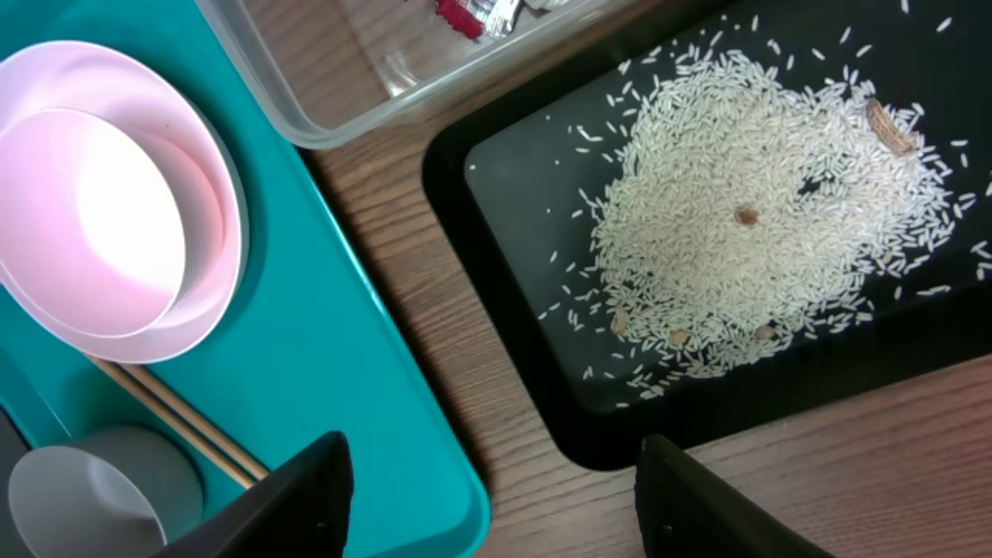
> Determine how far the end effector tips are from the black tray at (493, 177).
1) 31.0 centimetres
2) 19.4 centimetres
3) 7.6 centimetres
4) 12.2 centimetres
2)
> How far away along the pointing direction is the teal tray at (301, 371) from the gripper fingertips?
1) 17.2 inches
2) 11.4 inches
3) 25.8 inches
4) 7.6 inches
4)
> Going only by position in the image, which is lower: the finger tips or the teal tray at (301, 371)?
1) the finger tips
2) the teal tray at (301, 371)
1)
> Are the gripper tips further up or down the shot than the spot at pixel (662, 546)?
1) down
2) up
2)
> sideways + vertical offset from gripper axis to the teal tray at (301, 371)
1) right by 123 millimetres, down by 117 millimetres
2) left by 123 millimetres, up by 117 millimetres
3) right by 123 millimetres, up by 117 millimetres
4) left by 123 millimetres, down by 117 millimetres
4)
